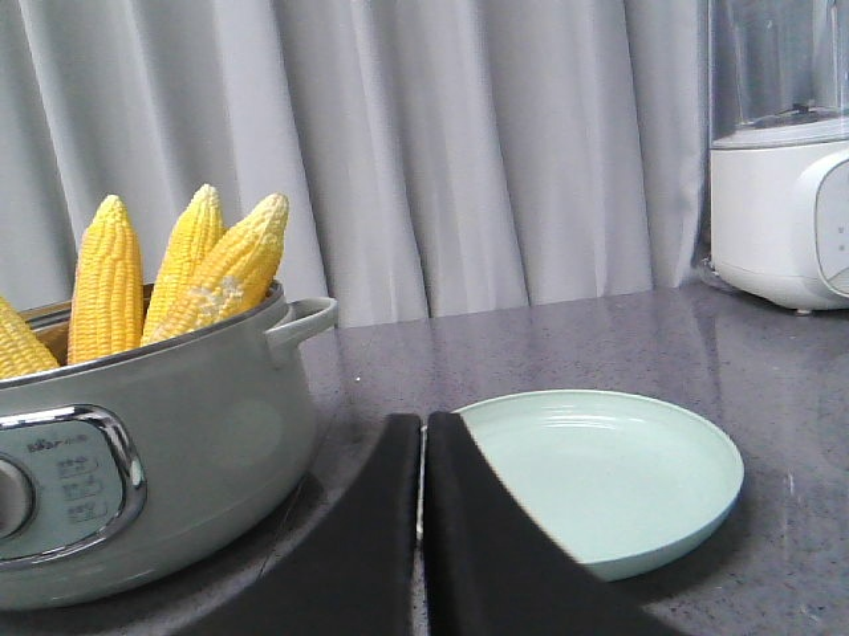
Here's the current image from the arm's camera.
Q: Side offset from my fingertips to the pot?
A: 13.8 cm to the left
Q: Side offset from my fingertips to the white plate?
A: 12.0 cm to the right
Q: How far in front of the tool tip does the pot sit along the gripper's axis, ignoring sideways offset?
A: 18.2 cm
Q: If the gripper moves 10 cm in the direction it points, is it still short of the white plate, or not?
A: yes
